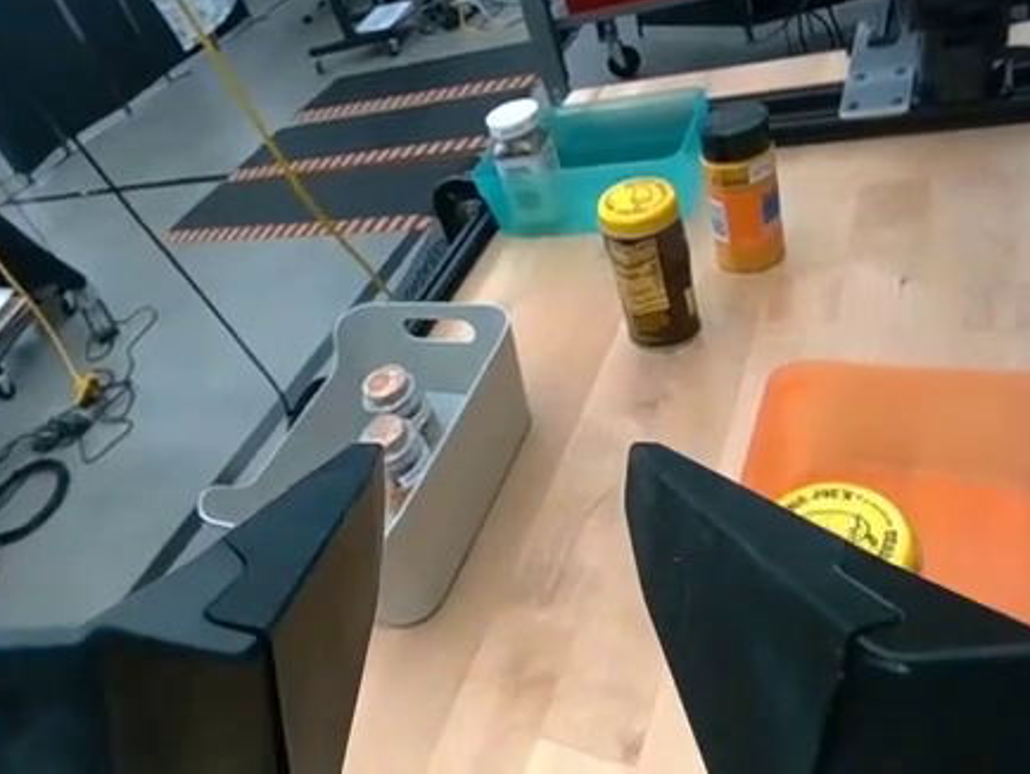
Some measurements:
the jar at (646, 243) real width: 0.047 meters
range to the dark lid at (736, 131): 0.493 meters
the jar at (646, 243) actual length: 0.114 meters
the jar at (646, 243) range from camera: 0.472 meters
